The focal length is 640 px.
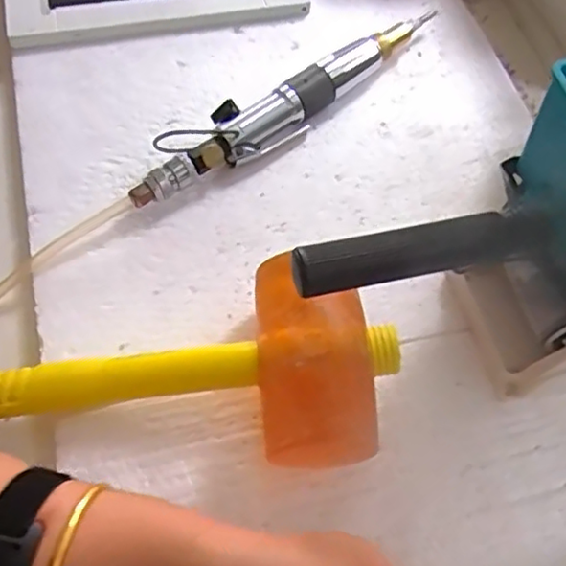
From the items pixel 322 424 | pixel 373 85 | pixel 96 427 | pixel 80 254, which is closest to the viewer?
pixel 322 424

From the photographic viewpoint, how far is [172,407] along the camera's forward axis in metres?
0.394

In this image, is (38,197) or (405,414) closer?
(405,414)

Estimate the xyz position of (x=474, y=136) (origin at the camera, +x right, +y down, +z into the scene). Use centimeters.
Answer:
(15.2, -11.6, 51.1)

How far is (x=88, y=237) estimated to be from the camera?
44.0cm

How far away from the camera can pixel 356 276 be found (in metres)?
0.309

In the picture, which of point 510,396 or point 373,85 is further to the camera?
point 373,85

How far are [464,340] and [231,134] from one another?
0.217 meters

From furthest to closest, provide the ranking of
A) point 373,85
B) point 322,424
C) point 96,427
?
point 373,85 → point 96,427 → point 322,424

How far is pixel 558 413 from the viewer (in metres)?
0.408

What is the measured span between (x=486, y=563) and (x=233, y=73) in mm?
400

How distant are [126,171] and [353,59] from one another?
0.669 feet

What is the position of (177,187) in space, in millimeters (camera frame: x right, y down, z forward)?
(-76, -69, 459)

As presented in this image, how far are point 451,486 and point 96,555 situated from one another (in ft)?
0.686

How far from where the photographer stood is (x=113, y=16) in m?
0.541

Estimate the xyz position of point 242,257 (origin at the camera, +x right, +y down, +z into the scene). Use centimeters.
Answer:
(-2.8, -1.8, 44.5)

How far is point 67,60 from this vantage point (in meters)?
0.526

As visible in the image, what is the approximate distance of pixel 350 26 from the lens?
568 millimetres

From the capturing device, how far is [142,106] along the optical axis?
1.643 feet

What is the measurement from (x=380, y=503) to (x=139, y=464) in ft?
0.467

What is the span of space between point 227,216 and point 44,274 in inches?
5.17

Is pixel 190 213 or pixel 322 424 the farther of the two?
pixel 190 213

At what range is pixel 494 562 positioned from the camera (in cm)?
36.2
